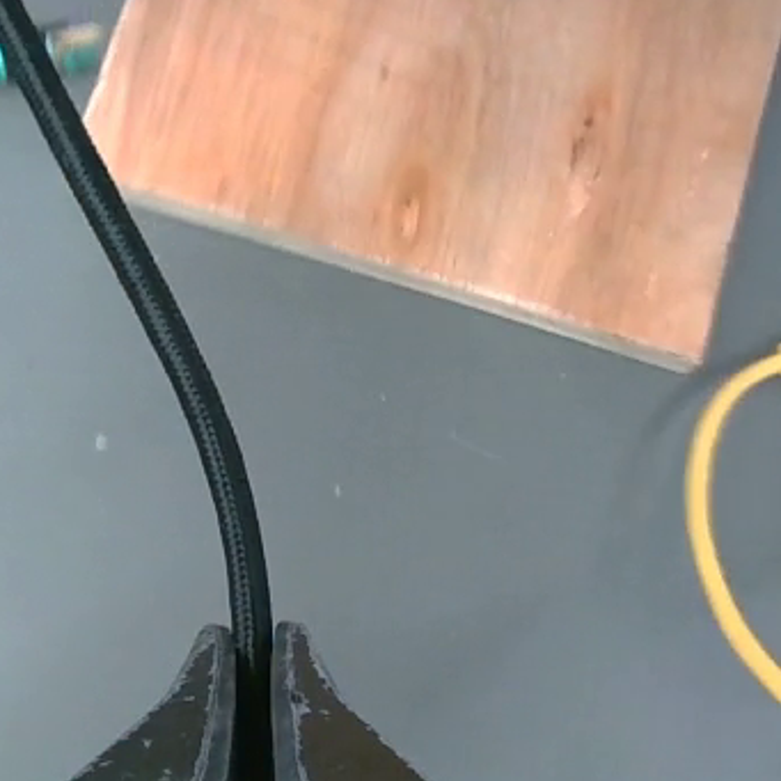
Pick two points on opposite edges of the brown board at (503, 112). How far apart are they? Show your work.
Real size ~ 22.2 cm
Endpoints: (121, 20), (746, 171)
Apparent size = sqrt((746 - 121)**2 + (171 - 20)**2) = 643 px
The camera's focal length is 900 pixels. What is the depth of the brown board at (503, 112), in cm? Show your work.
Depth = focal length * real size / apparent size = 900 * 22.2 / 643 = 31.1 cm
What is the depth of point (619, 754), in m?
0.29
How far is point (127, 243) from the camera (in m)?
0.13
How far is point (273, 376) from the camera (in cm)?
30.1
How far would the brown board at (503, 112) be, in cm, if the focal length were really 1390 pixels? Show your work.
Depth = focal length * real size / apparent size = 1390 * 22.2 / 643 = 48.0 cm
